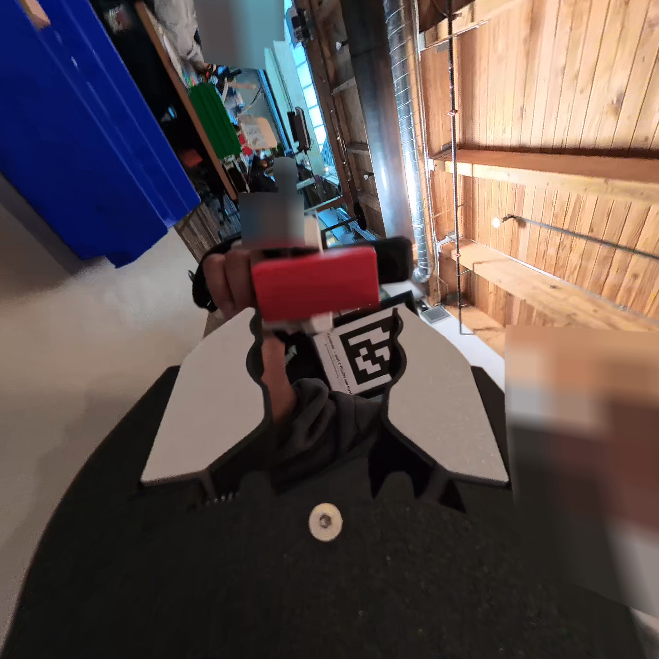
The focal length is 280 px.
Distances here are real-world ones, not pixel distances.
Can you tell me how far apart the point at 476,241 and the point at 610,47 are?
236.8 centimetres

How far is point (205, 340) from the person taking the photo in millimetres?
103

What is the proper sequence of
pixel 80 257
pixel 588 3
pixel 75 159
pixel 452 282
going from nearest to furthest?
pixel 75 159 < pixel 80 257 < pixel 588 3 < pixel 452 282

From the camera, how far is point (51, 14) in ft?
1.059

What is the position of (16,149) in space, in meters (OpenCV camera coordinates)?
(-0.268, -0.154, 0.238)

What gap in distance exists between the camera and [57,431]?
207 mm

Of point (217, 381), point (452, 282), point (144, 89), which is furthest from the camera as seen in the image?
point (452, 282)

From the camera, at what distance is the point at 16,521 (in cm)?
16.5

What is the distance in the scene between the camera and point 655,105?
1.825 meters

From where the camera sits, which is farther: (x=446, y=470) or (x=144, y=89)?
(x=144, y=89)

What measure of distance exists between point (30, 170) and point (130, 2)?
1929 millimetres

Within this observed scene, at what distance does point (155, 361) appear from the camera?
34.8cm

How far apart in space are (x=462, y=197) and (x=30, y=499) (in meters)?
4.866

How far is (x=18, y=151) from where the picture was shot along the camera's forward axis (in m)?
0.239

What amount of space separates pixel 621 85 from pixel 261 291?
3247 mm

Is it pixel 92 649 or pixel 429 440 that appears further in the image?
pixel 429 440

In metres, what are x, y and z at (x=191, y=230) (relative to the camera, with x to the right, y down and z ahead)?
(-1.386, -1.002, 2.806)

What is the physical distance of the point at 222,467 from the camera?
6.3 centimetres

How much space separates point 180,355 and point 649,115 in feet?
10.460

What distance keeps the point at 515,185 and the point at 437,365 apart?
4011 mm

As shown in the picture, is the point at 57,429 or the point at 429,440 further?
the point at 57,429

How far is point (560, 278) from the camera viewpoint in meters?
3.071

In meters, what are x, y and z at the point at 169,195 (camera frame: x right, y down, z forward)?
(-0.253, -0.214, 0.443)
